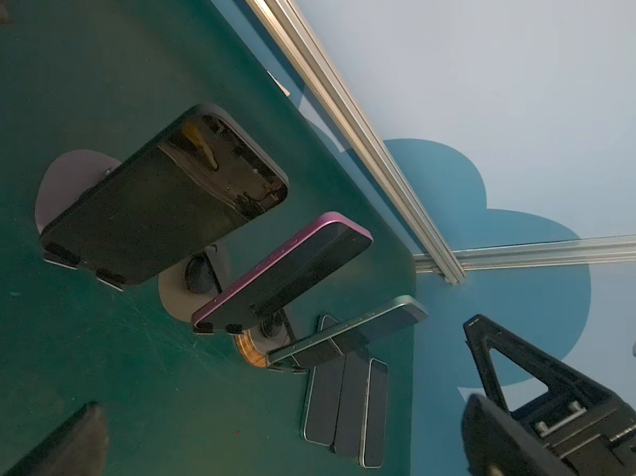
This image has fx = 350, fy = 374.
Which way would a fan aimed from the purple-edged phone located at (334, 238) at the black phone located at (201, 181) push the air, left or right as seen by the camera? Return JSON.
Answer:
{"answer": "left"}
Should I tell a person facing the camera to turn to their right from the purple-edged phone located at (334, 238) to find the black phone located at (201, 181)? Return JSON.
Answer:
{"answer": "yes"}
